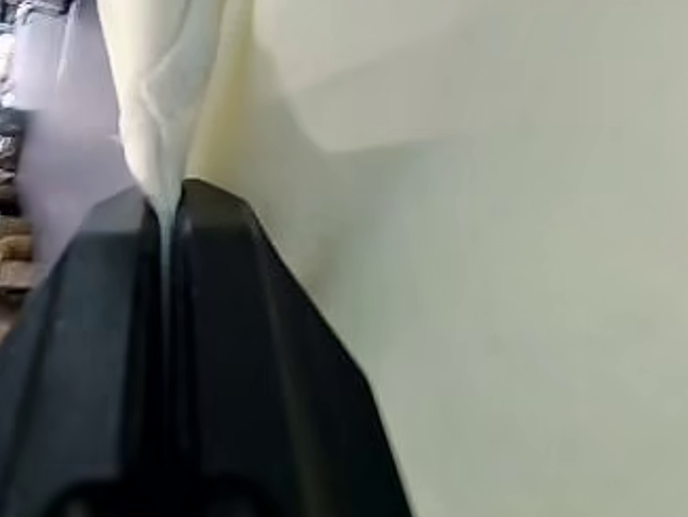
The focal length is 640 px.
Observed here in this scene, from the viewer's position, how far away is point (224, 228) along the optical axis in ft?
0.240

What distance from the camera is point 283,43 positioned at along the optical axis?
9.3 cm

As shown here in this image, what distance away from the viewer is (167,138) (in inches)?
3.05

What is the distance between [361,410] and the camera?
0.064 m

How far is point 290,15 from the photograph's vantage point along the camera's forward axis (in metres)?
0.094

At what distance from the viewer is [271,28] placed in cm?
9.3

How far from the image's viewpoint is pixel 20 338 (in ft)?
0.196

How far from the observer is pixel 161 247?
0.248 ft
